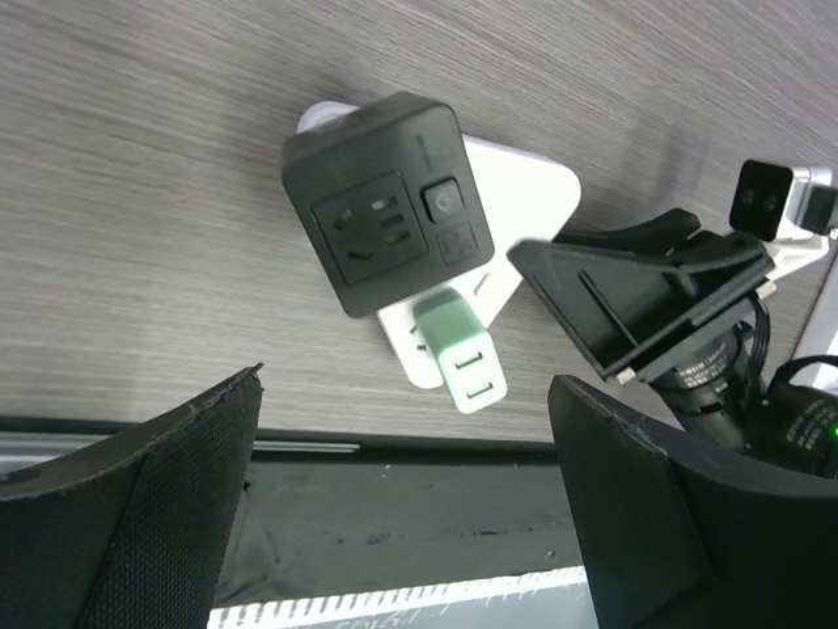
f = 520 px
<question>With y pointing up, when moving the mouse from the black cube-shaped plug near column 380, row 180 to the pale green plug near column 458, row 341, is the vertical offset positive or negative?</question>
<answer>Negative</answer>
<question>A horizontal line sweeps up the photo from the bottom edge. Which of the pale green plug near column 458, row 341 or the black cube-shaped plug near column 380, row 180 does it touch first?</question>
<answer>The pale green plug</answer>
